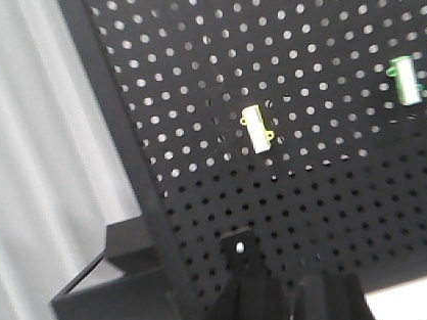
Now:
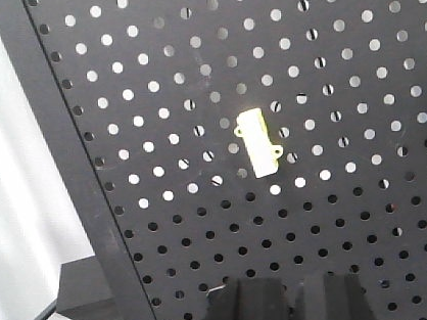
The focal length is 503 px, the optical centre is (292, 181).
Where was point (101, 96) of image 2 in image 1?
[147, 97]
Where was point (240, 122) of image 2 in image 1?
[244, 114]
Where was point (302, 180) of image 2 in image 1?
[288, 155]
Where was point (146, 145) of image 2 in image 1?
[178, 131]
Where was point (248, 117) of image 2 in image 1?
[250, 111]
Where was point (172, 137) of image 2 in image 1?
[196, 125]
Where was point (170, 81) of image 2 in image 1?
[195, 86]
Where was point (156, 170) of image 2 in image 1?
[184, 149]
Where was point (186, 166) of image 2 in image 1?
[206, 146]
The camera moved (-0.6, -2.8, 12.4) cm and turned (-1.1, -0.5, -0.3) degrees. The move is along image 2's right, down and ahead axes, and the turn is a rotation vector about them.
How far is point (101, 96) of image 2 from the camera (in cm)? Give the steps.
Match in image 1: (147, 97)
Lens distortion: small
With the camera's turn undone = (147, 97) rotated by (1.1, 0.5, 0.3) degrees = (152, 87)
Shift in x = 152 - 101 = 51 px
Pixels from centre = 152 - 292 = -140 px
Depth = (focal length * move right - pixels from centre * move ahead) / shift = (503 * (-0.6) - (-140) * 12.4) / 51 = (-301.8 - (-1736)) / 51 = 1434.2 / 51 = 28.1 cm
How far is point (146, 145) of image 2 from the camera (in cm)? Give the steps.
Match in image 1: (178, 131)
Lens distortion: small
With the camera's turn undone = (178, 131) rotated by (1.1, 0.5, 0.3) degrees = (183, 121)
Shift in x = 183 - 146 = 37 px
Pixels from centre = 183 - 292 = -109 px
Depth = (focal length * move right - pixels from centre * move ahead) / shift = (503 * (-0.6) - (-109) * 12.4) / 37 = (-301.8 - (-1351.6)) / 37 = 1049.8 / 37 = 28.4 cm
